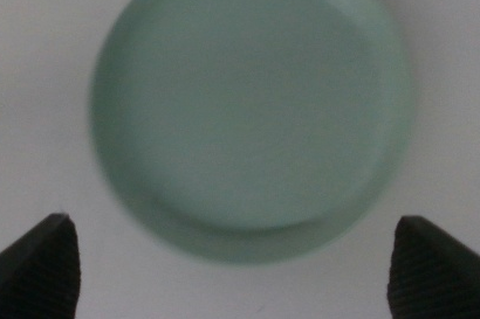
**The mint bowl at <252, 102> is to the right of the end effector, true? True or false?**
True.

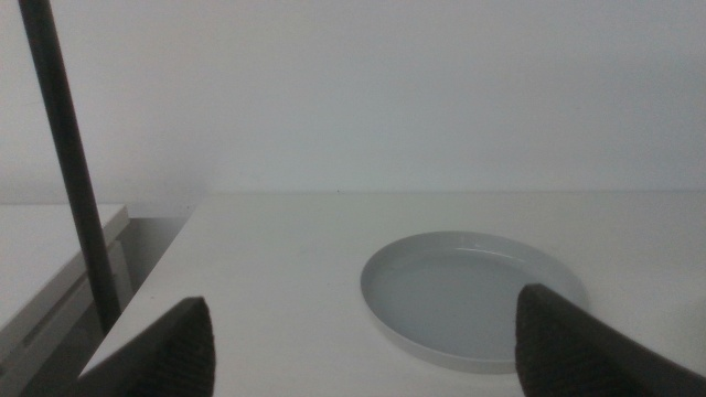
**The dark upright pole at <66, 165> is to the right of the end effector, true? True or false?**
False.

